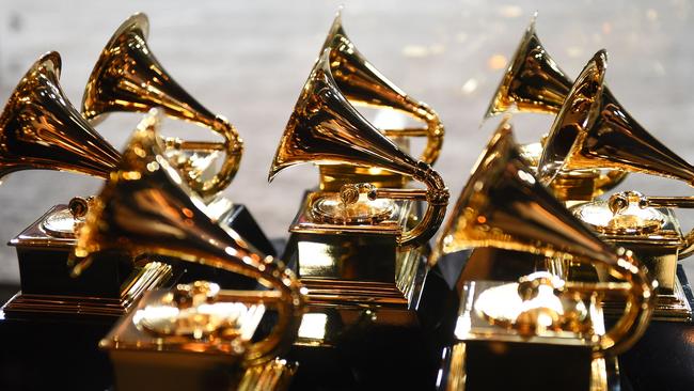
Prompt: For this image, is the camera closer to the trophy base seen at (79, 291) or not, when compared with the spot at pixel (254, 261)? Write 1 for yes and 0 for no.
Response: 0

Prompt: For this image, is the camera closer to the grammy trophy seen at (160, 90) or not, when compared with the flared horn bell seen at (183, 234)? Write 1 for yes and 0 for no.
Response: 0

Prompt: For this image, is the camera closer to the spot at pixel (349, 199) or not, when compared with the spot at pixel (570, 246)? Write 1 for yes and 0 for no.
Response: 0

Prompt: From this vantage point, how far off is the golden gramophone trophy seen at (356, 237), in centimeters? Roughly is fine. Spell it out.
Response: ninety-three centimetres

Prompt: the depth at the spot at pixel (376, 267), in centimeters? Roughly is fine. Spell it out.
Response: ninety-four centimetres

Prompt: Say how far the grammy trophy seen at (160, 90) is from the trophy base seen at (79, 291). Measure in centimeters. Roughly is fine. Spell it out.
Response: twenty centimetres

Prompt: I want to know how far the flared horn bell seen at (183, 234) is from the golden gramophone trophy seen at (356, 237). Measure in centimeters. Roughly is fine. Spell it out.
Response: seventeen centimetres

